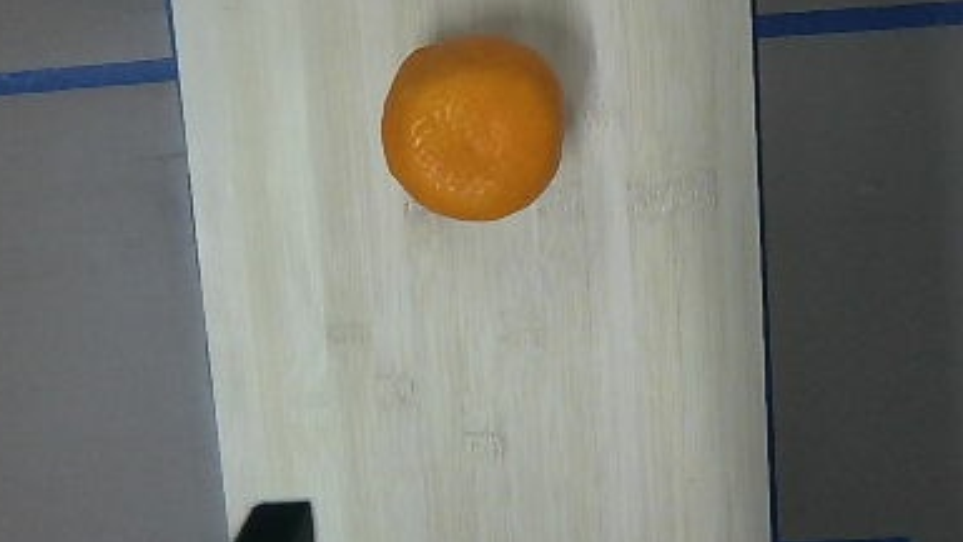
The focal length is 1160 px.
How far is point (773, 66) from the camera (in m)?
0.487
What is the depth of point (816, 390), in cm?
50.7
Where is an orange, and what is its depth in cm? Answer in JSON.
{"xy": [475, 126], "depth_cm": 42.3}
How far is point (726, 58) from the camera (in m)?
0.480
